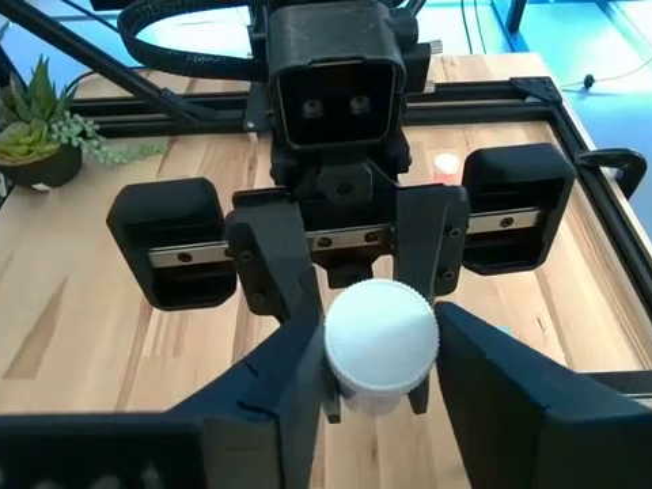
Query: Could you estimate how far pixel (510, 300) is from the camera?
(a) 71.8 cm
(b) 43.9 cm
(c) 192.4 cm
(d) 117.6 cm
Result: b
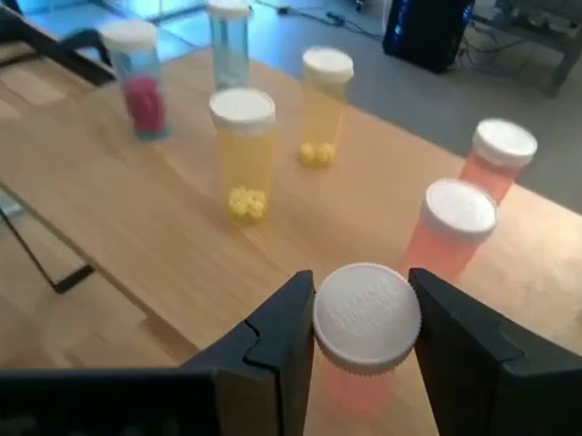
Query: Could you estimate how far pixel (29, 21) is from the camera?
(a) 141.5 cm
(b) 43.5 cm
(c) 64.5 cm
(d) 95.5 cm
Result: c
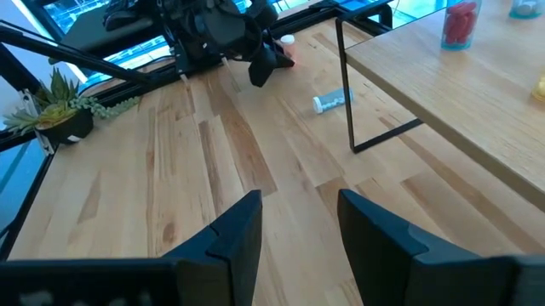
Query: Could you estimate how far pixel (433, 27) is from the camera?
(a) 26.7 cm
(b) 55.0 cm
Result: a
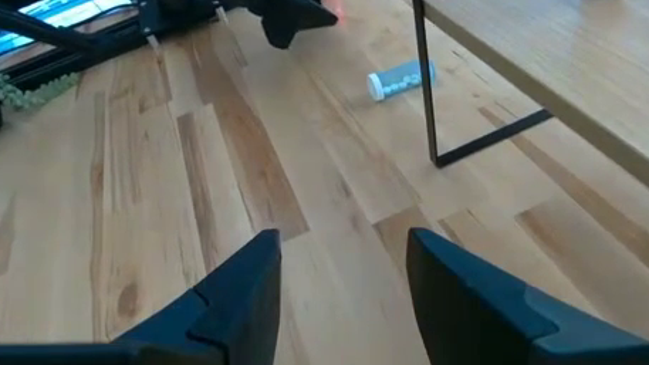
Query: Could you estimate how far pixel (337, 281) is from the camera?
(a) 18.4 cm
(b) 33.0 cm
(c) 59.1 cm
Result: b
